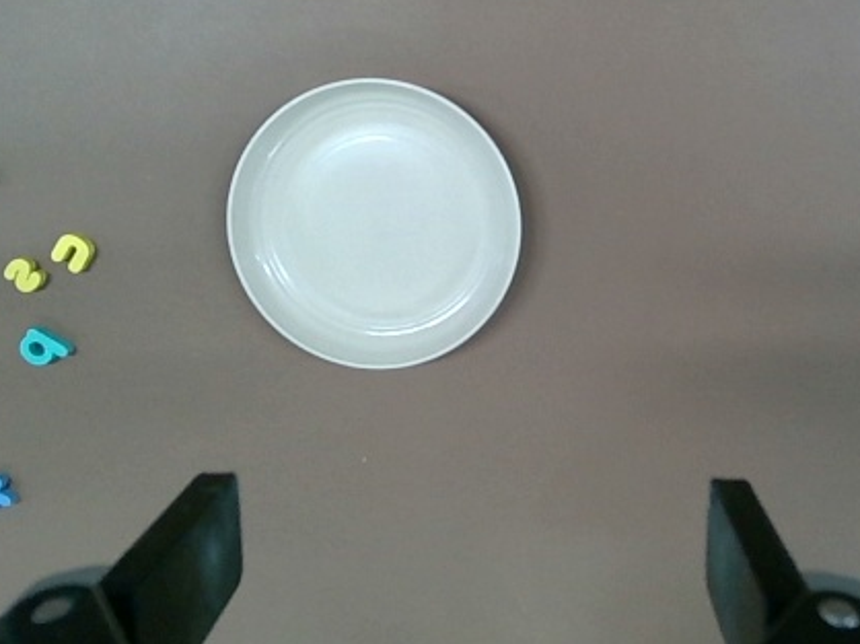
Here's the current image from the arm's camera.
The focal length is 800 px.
Prompt: What's the horizontal offset of the plate at [371, 202] from the tool tip in this view?
Response: Left: 9.8 centimetres.

Prompt: How far in front of the end effector tip, along its axis, is the plate at [371, 202]?
Response: Around 39.4 centimetres.

Prompt: How big a vertical shift, in the gripper's frame, aims the gripper at the plate at [371, 202]?
Response: Up: 1.7 centimetres.

